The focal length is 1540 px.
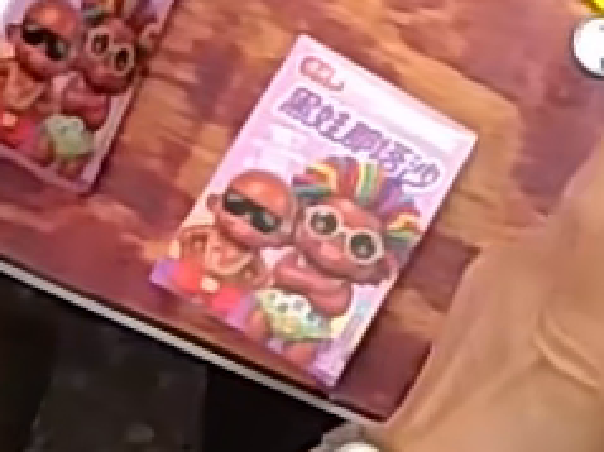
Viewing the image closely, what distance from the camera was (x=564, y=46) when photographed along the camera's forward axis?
1.660 ft

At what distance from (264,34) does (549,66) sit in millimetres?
96

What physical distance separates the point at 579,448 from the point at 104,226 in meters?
0.192

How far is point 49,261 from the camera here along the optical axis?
505 millimetres

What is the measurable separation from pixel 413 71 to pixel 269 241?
0.079 m

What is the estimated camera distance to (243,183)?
48.2 cm

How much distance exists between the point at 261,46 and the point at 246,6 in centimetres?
1.5

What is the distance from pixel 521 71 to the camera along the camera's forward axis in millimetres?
506

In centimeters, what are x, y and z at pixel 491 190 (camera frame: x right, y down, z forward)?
(6.3, -1.2, 50.6)

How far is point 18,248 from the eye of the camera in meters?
0.503

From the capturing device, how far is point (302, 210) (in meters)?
0.480

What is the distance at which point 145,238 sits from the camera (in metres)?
0.506

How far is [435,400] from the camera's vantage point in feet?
1.340

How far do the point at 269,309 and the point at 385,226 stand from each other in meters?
0.044

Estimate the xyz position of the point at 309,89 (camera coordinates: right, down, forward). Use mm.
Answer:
(2, -43, 484)

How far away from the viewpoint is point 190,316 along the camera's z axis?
508 mm

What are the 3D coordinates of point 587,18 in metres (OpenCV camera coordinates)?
(0.095, -0.069, 0.505)

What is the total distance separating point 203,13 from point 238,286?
0.098 meters
